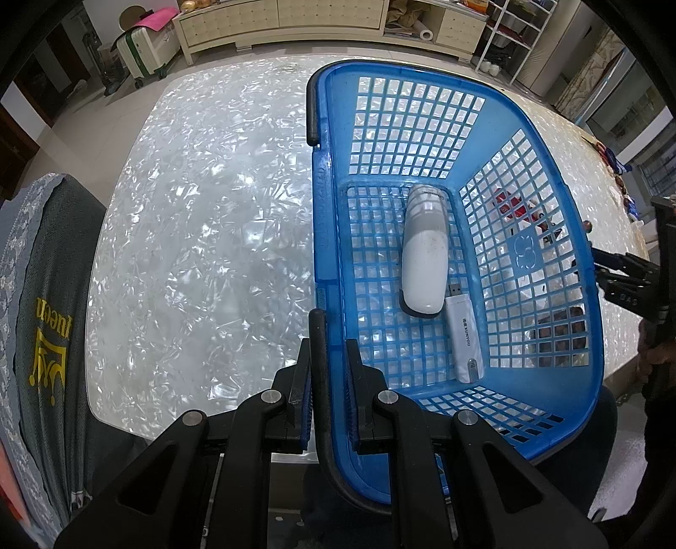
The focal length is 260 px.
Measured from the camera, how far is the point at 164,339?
0.22 m

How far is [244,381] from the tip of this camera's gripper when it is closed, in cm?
13.2

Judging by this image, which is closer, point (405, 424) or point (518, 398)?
point (405, 424)

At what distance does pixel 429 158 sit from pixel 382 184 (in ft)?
0.20

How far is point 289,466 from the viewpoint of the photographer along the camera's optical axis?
19.5 centimetres

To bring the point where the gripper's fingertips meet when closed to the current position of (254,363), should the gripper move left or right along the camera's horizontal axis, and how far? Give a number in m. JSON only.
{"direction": "left", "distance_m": 0.071}

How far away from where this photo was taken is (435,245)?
228mm

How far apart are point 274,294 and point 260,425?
0.587 feet

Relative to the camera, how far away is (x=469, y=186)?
253 mm

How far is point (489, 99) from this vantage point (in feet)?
0.51

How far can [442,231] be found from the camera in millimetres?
232

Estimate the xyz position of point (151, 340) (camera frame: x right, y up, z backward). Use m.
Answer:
(-0.191, -0.064, -0.220)

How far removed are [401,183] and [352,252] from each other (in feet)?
0.33

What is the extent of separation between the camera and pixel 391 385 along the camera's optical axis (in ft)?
0.71

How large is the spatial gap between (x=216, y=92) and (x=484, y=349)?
1.697 ft

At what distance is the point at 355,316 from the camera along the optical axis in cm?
23.0

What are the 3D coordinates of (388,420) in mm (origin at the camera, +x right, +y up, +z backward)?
(17, -43, -70)

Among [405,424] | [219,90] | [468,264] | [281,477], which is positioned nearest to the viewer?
[405,424]

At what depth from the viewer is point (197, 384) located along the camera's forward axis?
21.3cm

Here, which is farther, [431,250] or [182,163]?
[182,163]

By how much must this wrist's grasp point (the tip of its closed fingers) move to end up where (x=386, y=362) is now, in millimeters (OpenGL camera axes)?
(48, -40, -91)

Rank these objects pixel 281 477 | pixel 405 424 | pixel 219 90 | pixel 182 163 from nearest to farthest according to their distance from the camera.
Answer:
1. pixel 405 424
2. pixel 281 477
3. pixel 182 163
4. pixel 219 90

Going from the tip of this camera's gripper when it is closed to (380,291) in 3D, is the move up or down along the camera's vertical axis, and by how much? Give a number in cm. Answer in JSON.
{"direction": "up", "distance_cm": 2.4}

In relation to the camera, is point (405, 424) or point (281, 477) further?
point (281, 477)

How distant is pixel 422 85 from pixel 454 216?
0.487ft

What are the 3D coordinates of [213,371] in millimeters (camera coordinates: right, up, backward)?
(-113, -88, -217)

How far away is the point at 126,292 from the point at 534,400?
0.41 m
